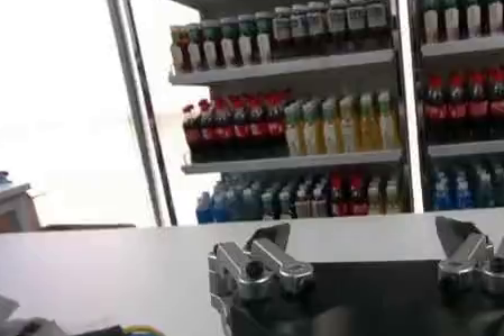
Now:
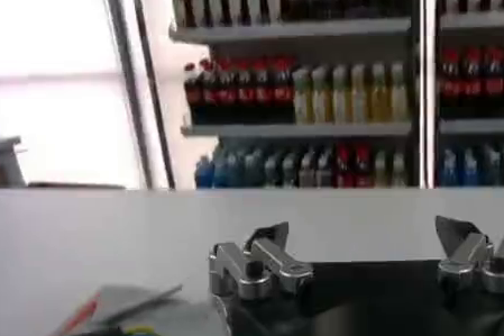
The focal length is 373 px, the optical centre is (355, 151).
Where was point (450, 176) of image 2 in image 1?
[443, 200]
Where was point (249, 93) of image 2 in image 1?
[244, 129]
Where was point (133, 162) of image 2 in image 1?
[142, 201]
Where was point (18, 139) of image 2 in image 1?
[28, 186]
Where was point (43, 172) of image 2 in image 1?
[60, 215]
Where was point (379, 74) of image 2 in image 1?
[367, 104]
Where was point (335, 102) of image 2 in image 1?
[325, 133]
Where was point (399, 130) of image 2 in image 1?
[389, 157]
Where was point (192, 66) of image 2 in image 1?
[191, 108]
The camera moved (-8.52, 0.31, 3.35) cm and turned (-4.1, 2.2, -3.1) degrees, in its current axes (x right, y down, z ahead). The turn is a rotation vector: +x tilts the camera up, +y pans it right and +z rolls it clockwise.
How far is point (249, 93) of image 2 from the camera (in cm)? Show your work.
Match in image 1: (244, 129)
Lens distortion: small
With the camera's turn undone = (244, 129) rotated by (4.1, -2.2, 3.1) degrees = (229, 95)
Disparity in x = 229 - 249 = -20 px
Pixels from centre = 229 - 355 = -126 px
Depth = (focal length * move right - pixels from centre * move ahead) / disparity = (373 * (-8.52) - (-126) * 3.35) / (-20) = (-3177.96 - (-422.1)) / (-20) = -2755.86 / (-20) = 137.8 cm
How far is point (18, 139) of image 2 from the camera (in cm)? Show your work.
Match in image 1: (28, 186)
Lens distortion: too large to triangulate
Depth by eye ~ 114.9 cm
